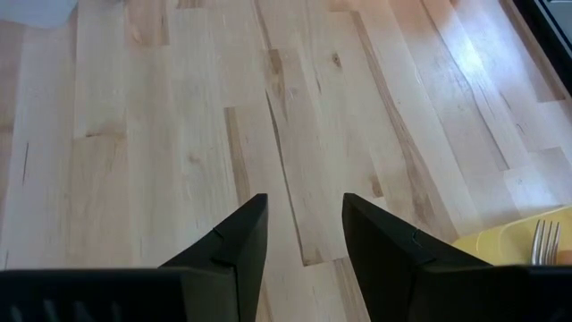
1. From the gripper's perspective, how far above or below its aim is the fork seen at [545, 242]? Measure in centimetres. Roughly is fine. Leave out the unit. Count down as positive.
11
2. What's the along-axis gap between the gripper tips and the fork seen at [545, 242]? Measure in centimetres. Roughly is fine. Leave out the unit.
13
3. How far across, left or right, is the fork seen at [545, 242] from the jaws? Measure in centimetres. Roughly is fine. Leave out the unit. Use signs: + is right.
23
